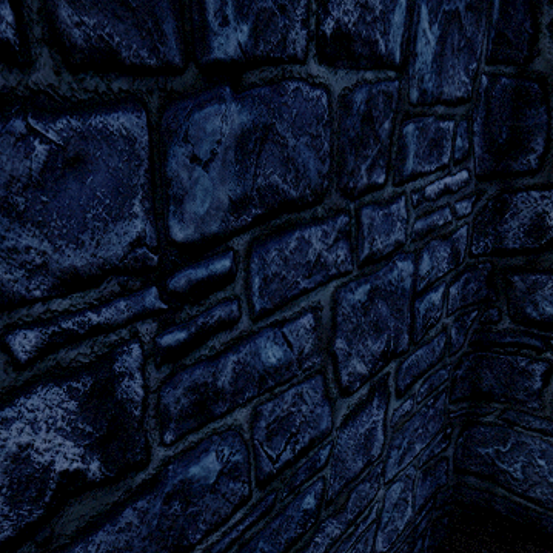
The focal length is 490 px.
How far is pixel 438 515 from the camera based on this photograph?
562 centimetres

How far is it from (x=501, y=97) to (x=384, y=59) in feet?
6.01

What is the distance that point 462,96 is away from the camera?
3.96 m

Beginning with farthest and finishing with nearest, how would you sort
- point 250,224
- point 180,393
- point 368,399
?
point 368,399
point 250,224
point 180,393

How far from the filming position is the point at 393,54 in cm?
309

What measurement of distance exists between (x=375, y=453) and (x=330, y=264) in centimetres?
186

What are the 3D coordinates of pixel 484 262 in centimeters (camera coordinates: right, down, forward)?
(183, -8, 485)

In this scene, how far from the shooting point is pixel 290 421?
2.86 meters

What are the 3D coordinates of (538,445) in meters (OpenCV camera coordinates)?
(2.56, 1.72, 5.13)

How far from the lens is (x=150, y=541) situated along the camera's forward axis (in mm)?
2072

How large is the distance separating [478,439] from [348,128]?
13.1ft

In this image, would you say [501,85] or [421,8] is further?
[501,85]

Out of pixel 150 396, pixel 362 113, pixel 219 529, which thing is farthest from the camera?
pixel 362 113

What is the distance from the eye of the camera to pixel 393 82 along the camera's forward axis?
3142 millimetres

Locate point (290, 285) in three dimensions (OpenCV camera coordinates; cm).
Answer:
(6, 6, 265)

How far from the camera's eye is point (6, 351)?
1454 mm

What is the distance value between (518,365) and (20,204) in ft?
16.0

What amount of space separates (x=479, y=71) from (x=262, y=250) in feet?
8.59

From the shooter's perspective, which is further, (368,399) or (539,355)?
(539,355)

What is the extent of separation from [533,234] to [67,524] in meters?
4.46

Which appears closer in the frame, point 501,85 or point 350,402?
point 350,402

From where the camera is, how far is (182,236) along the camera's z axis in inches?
78.8

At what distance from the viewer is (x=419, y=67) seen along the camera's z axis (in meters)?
3.36
